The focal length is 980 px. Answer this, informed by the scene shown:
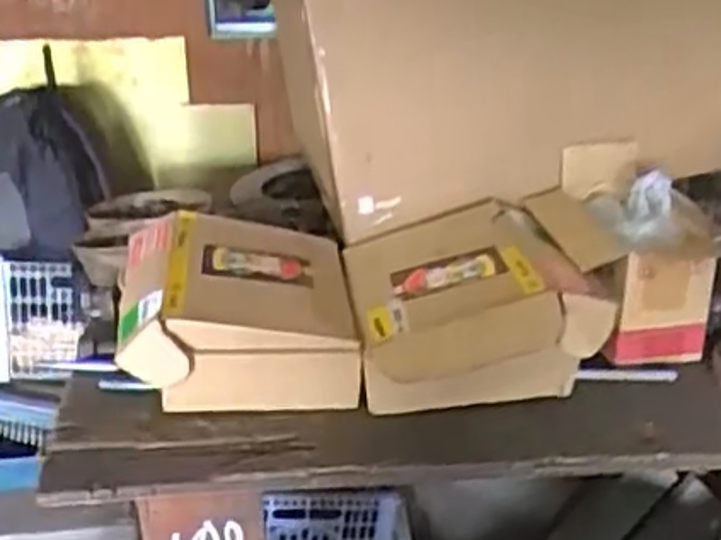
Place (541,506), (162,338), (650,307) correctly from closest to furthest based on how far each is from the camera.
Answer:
(162,338)
(650,307)
(541,506)

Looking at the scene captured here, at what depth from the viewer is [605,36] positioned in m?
1.376

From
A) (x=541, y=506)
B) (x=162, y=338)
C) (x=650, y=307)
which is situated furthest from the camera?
(x=541, y=506)

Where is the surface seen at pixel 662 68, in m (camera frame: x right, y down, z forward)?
(0.428, -0.285, 1.421)

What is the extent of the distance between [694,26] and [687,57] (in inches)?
1.67

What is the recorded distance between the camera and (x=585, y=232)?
1.211m

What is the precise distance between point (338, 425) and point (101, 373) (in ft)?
0.886

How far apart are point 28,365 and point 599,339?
88.0cm

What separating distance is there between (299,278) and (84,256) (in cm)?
38.4

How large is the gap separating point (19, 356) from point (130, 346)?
1.956 ft

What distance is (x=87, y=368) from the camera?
1.092 meters

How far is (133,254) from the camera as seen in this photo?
3.777ft

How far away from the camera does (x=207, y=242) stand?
1114 mm

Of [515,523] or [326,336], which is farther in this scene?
[515,523]

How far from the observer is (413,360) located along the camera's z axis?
97.4 cm

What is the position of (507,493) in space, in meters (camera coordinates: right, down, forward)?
(0.257, 0.393, 1.707)

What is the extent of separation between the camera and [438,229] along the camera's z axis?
1209 mm

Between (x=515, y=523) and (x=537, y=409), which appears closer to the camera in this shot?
(x=537, y=409)

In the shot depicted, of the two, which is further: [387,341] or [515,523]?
[515,523]

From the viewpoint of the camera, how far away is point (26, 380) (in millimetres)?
1448

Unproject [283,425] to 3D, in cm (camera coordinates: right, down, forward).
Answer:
(-8.0, 16.2, 100.9)

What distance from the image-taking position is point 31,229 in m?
1.567

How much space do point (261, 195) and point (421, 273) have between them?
0.522 m
